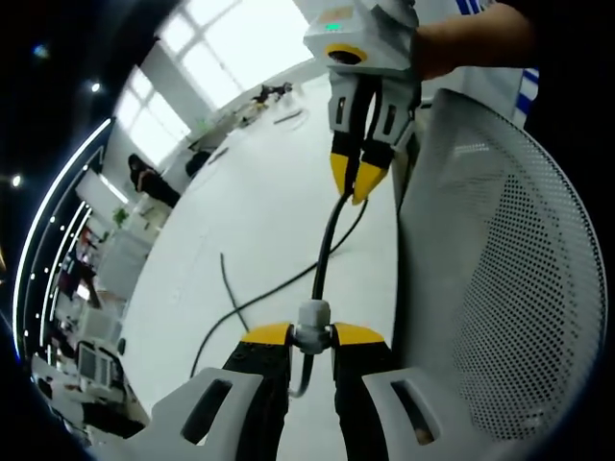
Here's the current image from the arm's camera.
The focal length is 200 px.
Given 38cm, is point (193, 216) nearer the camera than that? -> no
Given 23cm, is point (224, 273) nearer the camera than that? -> no
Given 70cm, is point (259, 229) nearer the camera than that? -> yes
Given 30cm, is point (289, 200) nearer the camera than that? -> no
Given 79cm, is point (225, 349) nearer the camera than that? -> yes
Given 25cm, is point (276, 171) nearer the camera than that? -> no
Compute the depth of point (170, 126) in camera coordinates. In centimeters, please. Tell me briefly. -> Looks like 225cm.
